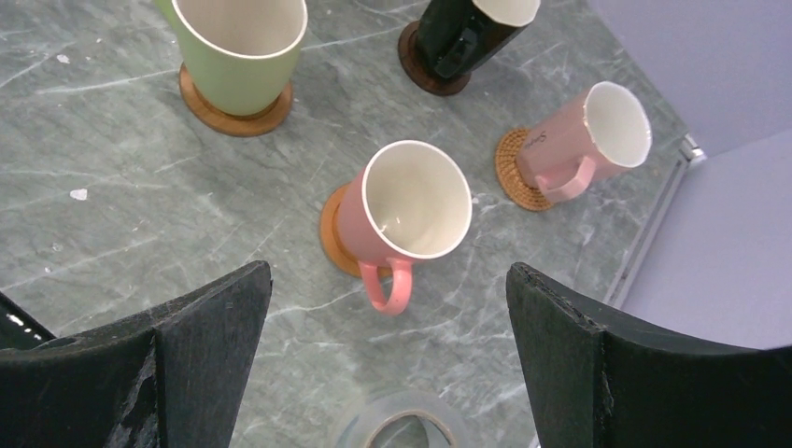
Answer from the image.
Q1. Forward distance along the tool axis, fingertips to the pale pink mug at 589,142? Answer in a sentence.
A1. In the pointing direction, the distance still to close between the jaws and the pale pink mug at 589,142 is 7.5 inches.

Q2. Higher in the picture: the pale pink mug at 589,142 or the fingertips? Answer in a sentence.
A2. The pale pink mug at 589,142 is higher in the picture.

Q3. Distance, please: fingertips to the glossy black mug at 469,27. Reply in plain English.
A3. Straight-line range from the fingertips to the glossy black mug at 469,27: 10.7 inches.

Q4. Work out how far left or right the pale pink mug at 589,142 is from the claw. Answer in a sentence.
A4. Centering the tool tip on the pale pink mug at 589,142 calls for a sideways translation of 6.4 inches right.

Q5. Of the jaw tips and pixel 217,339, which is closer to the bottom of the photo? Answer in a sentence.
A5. Pixel 217,339 is closer to the bottom edge than the jaw tips.

